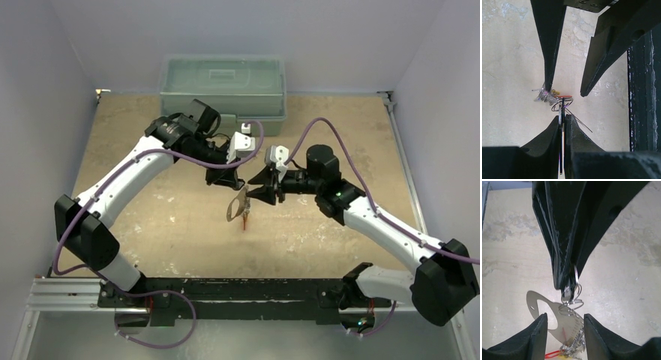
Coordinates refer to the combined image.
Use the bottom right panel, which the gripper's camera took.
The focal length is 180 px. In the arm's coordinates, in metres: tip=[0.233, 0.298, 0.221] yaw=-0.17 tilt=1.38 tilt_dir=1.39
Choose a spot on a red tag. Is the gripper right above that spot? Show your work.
Red tag: pixel (551, 354)
Spot straight below the gripper: (562, 354)
Error right in the image ~ -0.019 m
Error up in the image ~ 0.001 m
Image right, in the arm's axes = (cos(yaw), sin(yaw)) = (cos(-0.17), sin(-0.17)) = (0.986, -0.169)
Image up, in the arm's axes = (-sin(yaw), cos(yaw)) = (0.169, 0.986)
Move = error right * image right + error up * image up = -0.019 * (0.986, -0.169) + 0.001 * (0.169, 0.986) = (-0.019, 0.004) m
New position = tip + move = (0.233, 0.298) + (-0.019, 0.004) = (0.214, 0.302) m
Distance to move = sqrt((-0.019)**2 + 0.004**2) = 0.019 m
Lined up (within 0.02 m)? 0.019 < 0.02, so yes
